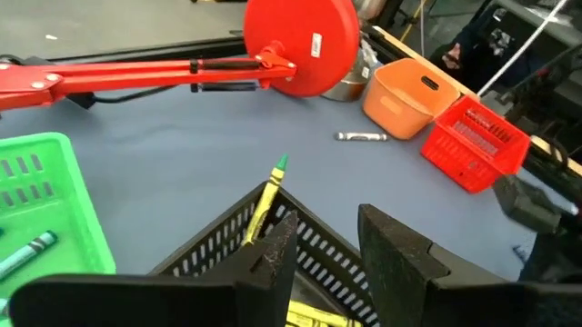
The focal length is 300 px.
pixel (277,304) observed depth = 6.8 centimetres
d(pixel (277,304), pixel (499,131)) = 51.3 centimetres
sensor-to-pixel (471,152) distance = 35.7 centimetres
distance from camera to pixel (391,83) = 46.6 centimetres
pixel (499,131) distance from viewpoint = 45.5 centimetres
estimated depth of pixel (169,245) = 22.2 centimetres
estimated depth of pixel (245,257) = 6.5 centimetres
